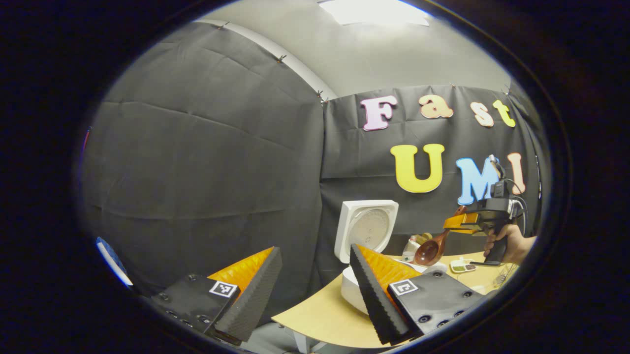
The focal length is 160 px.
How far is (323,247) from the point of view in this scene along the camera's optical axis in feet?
3.514

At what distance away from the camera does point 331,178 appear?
1.156 meters

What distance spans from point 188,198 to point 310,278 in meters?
1.084

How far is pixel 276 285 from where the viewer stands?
2.344ft

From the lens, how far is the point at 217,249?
479 millimetres

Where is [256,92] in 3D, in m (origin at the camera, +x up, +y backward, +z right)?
(0.520, -0.669, -0.314)

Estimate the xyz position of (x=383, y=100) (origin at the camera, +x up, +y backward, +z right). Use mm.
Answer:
(720, -1031, 543)

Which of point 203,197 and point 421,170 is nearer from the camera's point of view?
point 203,197

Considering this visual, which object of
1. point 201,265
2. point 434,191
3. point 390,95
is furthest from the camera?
point 390,95

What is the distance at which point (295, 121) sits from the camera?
998 mm

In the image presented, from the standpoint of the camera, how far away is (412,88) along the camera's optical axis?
888 mm

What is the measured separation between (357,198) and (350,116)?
0.754 m

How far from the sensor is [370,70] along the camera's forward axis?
1930 millimetres

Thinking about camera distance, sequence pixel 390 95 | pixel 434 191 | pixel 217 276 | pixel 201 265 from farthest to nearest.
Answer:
pixel 390 95, pixel 434 191, pixel 201 265, pixel 217 276

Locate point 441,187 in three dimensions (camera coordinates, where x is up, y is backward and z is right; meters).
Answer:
(-0.059, -0.718, 0.746)

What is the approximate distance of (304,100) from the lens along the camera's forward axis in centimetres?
111.3

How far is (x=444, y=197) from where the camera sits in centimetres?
69.6

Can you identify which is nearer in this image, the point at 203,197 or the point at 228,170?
the point at 203,197

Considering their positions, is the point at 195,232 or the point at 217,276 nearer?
the point at 217,276

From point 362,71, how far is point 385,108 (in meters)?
1.839

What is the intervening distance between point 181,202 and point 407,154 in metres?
1.168

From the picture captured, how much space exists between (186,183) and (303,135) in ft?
2.785

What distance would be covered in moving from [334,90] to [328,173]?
2669mm
